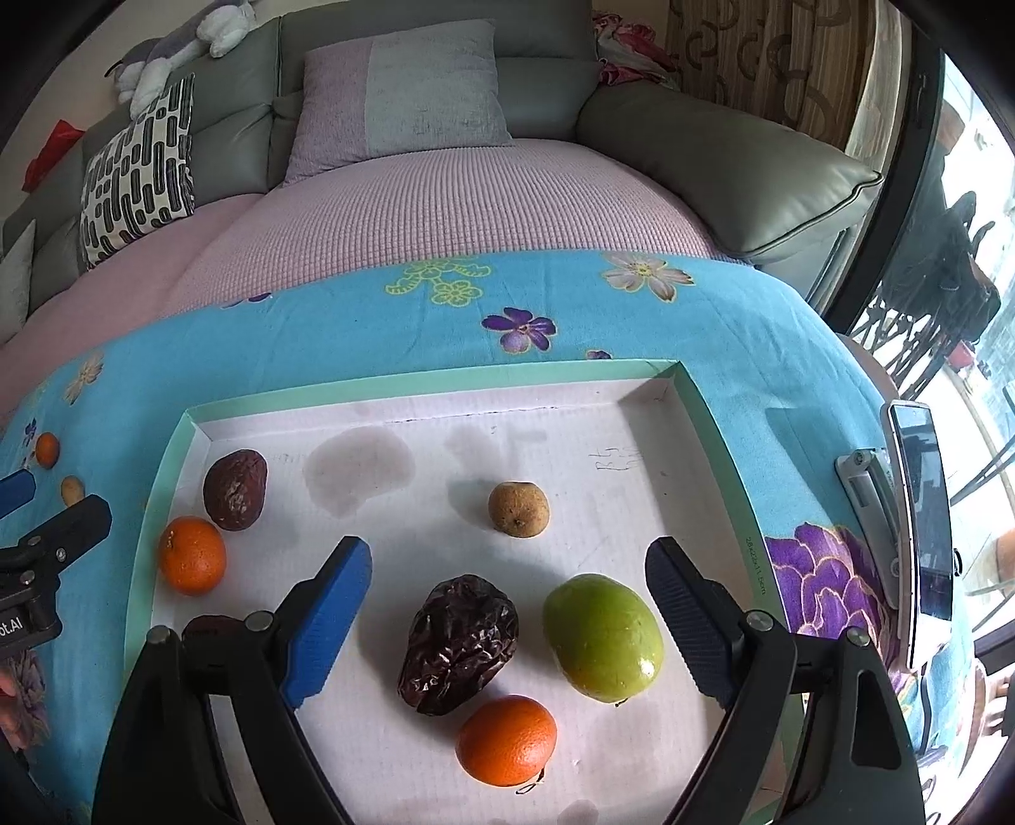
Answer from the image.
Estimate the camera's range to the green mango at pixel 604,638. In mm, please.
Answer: Looks like 109 mm.
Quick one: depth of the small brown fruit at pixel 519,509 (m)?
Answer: About 0.154 m.
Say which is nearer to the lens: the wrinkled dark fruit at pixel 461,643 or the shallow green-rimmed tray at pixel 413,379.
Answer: It looks like the wrinkled dark fruit is nearer.
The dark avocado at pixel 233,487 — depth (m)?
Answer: Roughly 0.145 m from the viewpoint.
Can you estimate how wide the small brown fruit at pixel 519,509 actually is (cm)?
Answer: I'd put it at 2.5 cm.
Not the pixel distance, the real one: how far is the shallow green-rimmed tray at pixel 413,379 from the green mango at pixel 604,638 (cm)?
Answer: Roughly 14.2 cm in a straight line.
